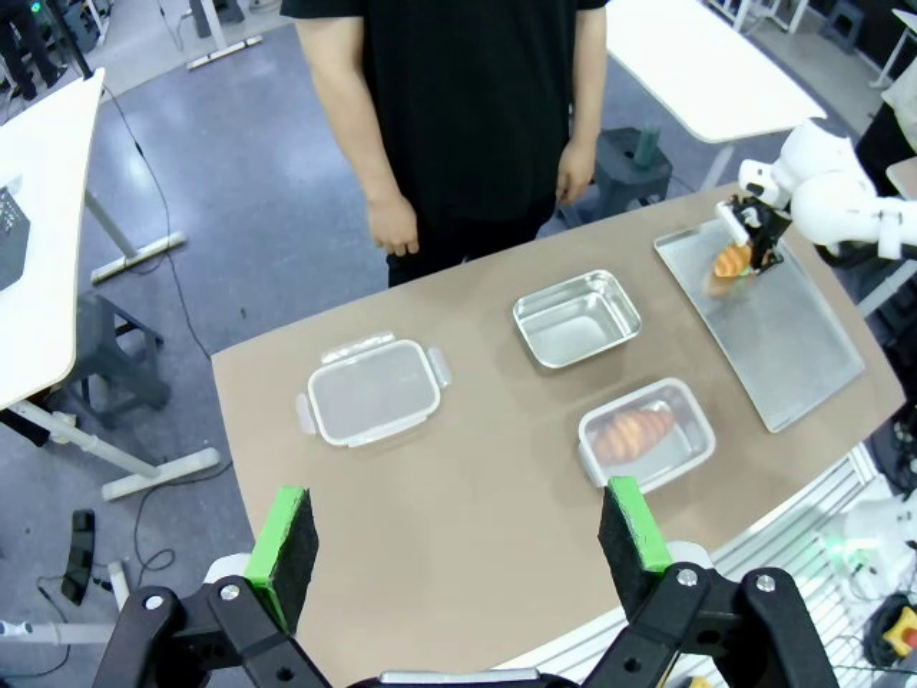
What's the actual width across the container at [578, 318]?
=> 124 millimetres
